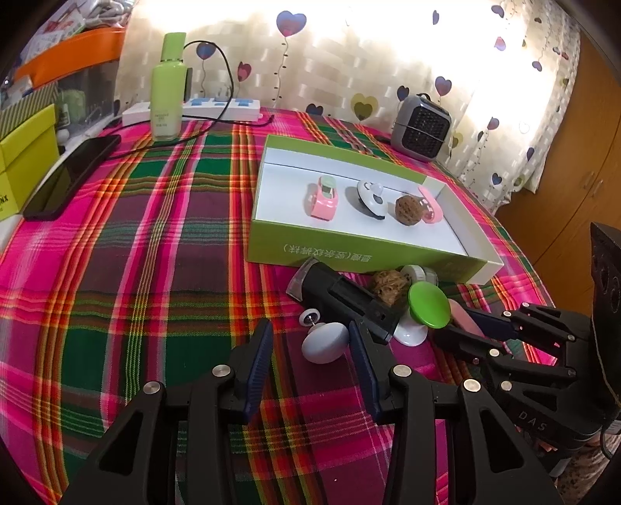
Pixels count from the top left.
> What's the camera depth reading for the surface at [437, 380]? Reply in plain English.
13.0 centimetres or so.
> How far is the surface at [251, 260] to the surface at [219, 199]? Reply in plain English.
About 7.5 centimetres.
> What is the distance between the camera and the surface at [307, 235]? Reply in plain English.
Roughly 14.0 centimetres from the viewpoint.
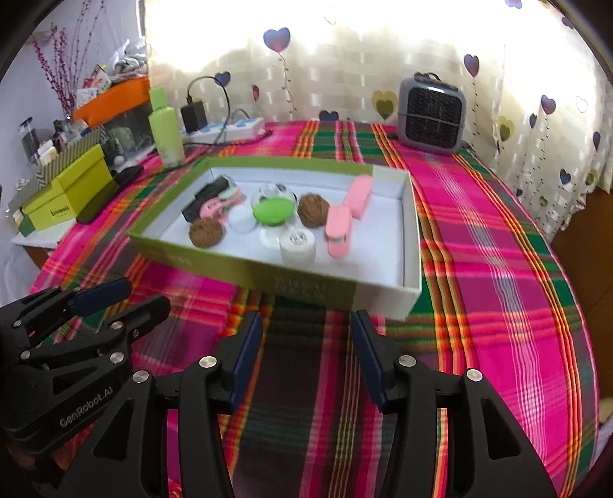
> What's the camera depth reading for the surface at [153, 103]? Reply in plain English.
27.1 centimetres or so.
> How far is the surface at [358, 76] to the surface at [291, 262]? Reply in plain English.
About 49.4 centimetres.
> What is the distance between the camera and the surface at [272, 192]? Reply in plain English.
Roughly 21.7 centimetres from the viewpoint.
